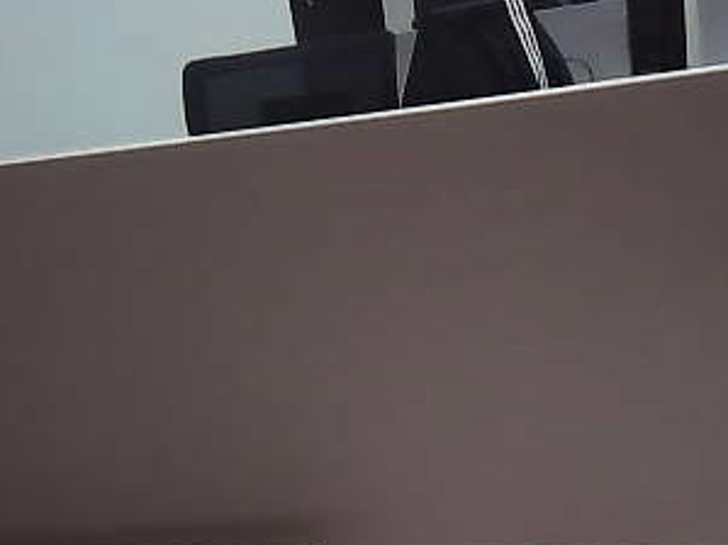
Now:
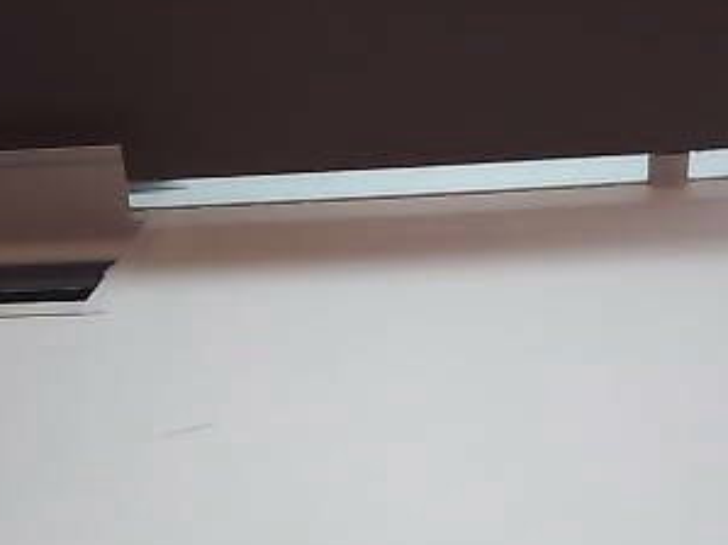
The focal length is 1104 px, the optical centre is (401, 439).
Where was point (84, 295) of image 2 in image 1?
out of view
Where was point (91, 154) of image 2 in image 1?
out of view
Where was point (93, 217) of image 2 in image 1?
out of view
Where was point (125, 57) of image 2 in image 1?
[329, 479]
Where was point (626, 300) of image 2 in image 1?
out of view
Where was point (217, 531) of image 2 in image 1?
out of view
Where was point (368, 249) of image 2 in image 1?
out of view
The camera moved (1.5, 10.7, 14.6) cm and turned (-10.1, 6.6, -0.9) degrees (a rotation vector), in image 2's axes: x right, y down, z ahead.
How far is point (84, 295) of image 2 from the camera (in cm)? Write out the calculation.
Same point in image 1: out of view, so can't triangulate
Depth ≈ 59.2 cm
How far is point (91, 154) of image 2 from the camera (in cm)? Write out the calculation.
Same point in image 1: out of view, so can't triangulate
Depth ≈ 64.0 cm
